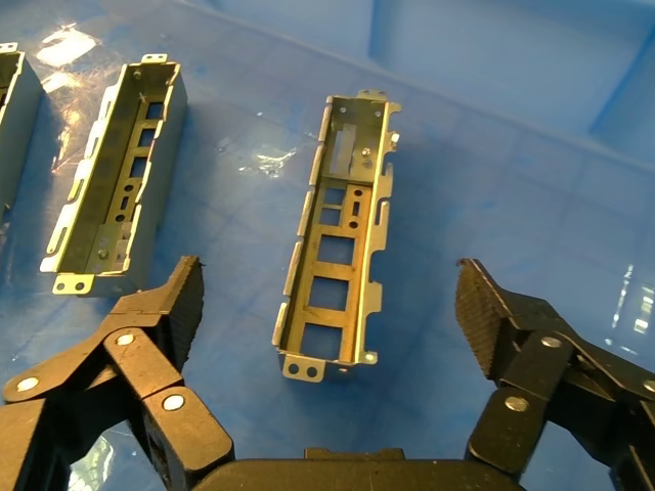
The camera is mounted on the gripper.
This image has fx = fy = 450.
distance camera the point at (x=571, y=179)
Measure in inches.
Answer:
I'd say 8.3in.
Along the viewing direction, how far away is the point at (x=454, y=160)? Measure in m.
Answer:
0.219m or so.
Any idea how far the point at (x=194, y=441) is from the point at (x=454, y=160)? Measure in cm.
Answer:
That's roughly 18.3cm.
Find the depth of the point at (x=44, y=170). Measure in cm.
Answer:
It's roughly 21.1cm from the lens.
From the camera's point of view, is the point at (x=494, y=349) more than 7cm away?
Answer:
yes
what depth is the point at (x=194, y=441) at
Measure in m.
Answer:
Estimated at 0.073m.
